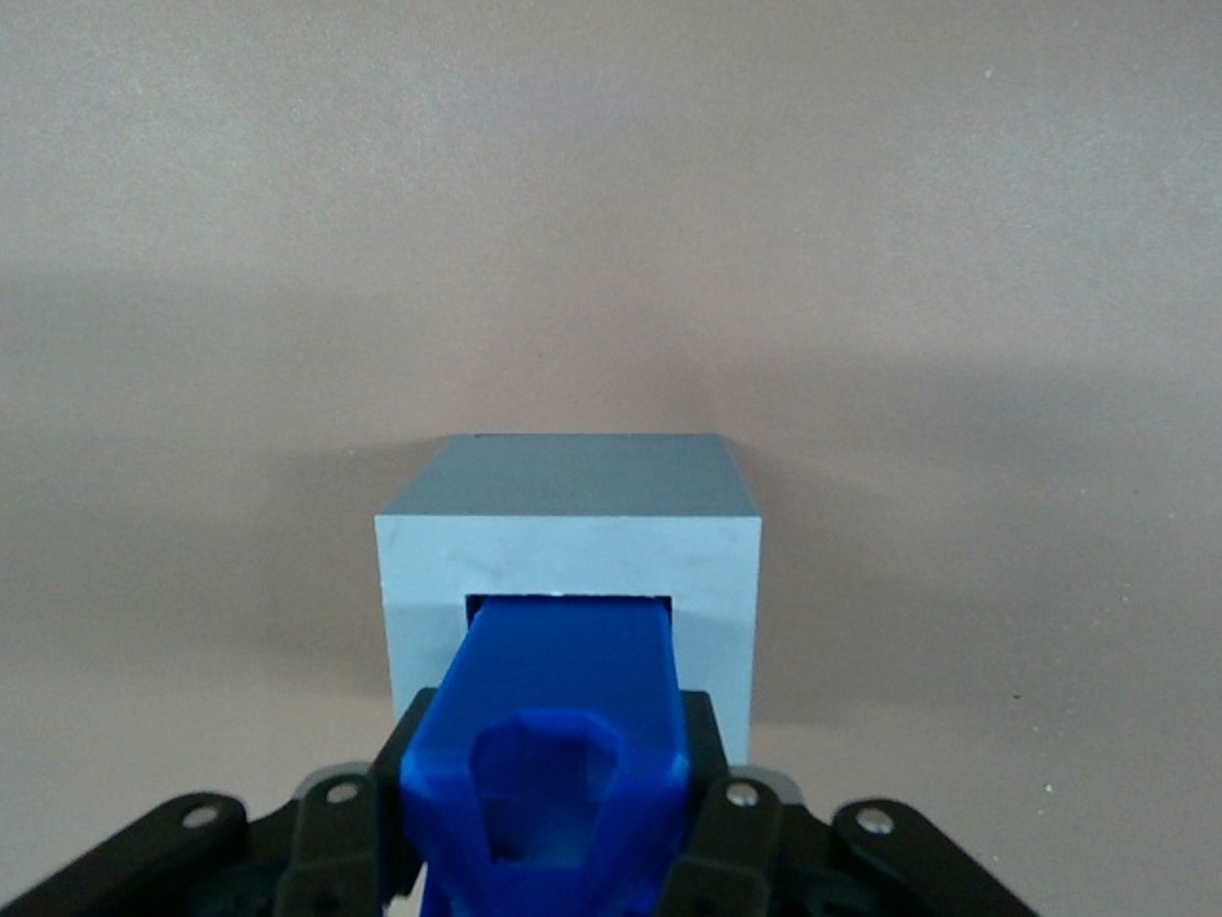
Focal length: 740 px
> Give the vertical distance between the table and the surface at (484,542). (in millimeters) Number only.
82
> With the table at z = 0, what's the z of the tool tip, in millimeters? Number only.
104
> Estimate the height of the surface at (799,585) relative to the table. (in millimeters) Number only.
0
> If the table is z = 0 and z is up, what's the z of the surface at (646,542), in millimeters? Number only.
80
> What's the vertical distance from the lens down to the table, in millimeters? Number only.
240
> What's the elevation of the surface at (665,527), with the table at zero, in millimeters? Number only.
80
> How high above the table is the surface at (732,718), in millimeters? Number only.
76
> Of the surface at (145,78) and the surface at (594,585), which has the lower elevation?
surface at (145,78)
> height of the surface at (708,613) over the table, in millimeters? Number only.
79
